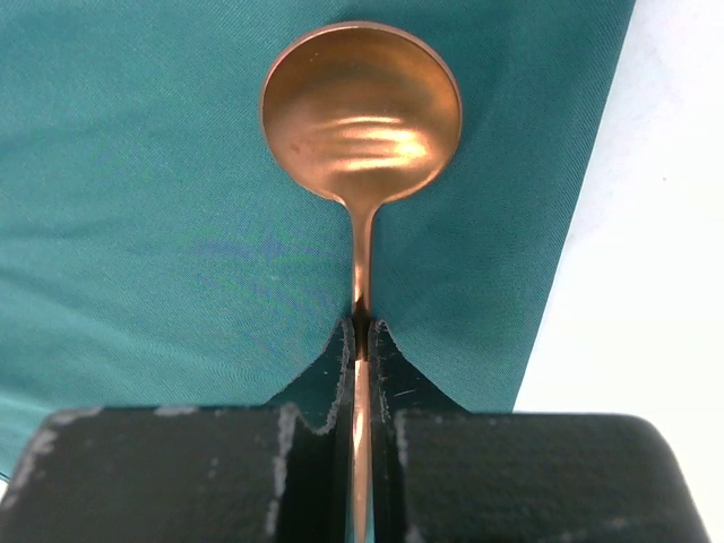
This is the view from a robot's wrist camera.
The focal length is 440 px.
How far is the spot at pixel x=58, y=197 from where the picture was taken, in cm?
~14.5 cm
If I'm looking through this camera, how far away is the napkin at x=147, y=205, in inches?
~5.6 in
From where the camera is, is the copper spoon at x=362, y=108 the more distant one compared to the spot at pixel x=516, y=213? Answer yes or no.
no
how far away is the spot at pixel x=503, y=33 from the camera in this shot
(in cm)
~11.7 cm
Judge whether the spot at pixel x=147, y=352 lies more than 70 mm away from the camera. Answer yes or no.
yes
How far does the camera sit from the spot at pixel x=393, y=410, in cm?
~7.3 cm
